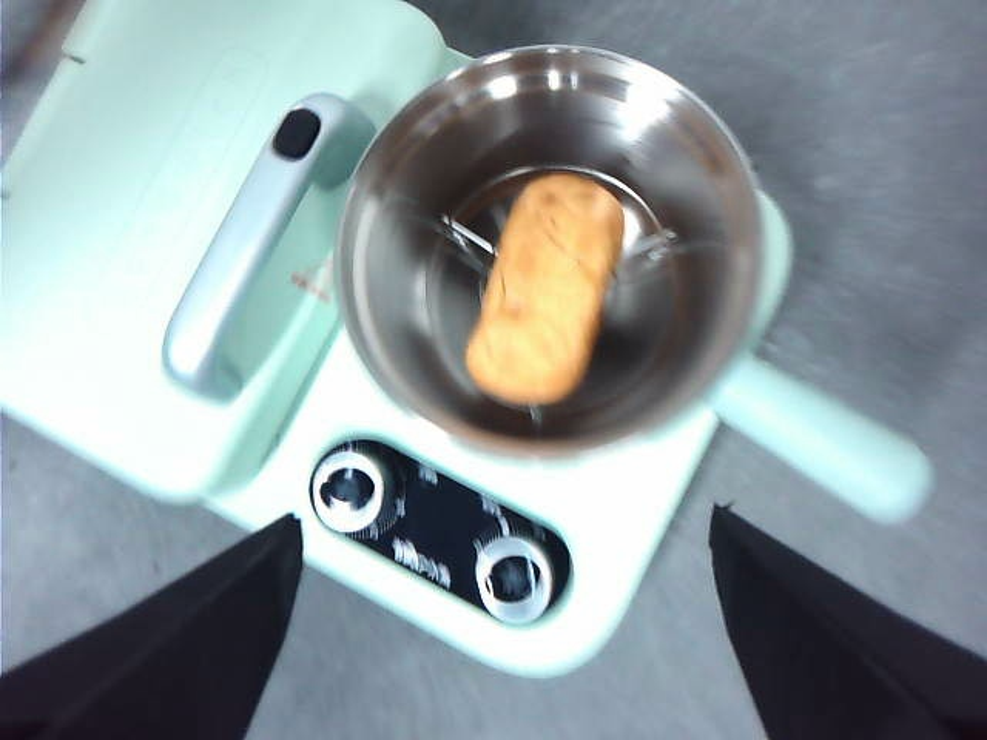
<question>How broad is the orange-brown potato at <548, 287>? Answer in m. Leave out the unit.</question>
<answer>0.044</answer>
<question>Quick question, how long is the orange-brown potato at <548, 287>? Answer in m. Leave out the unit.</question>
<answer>0.088</answer>
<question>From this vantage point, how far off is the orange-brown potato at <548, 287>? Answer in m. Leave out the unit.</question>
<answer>0.250</answer>
